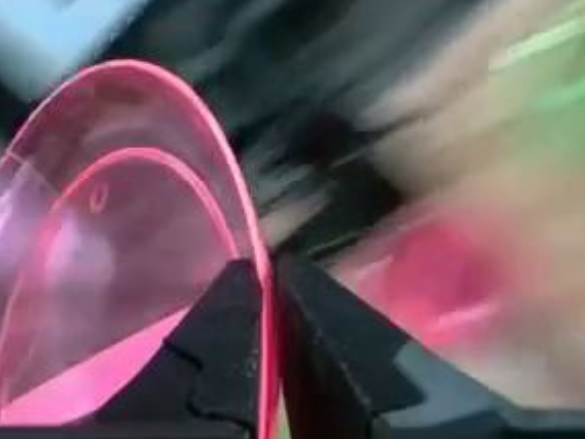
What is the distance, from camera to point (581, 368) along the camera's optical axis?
420 millimetres

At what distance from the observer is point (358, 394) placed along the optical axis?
0.218ft

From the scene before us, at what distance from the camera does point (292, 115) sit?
622 millimetres

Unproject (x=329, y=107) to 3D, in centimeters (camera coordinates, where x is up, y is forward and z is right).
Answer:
(10.5, 62.4, 3.3)

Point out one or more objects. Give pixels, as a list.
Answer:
- plate (91, 265)

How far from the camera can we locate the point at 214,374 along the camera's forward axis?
0.07 meters

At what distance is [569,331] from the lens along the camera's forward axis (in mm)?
443

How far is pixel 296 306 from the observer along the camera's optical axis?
0.09 meters

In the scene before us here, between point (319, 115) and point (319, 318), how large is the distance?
552 mm

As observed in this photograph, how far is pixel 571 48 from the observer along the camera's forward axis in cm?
31.6

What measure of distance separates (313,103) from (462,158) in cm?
31.1

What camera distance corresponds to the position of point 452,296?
1.722 feet

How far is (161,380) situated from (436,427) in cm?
2.6

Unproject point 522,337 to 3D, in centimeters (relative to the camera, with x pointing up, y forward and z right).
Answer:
(-7.6, 46.1, 14.7)
